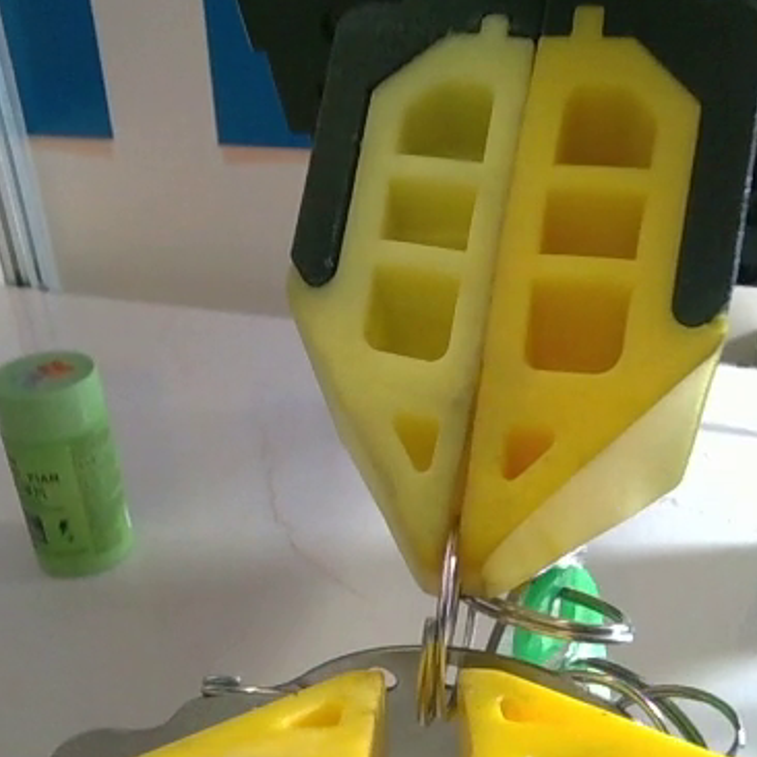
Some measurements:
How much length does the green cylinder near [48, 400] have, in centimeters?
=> 11.3 centimeters or so.
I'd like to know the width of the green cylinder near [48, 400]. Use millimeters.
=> Maybe 47 millimeters.
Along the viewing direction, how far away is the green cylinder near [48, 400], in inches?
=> It's roughly 14.6 inches from the lens.
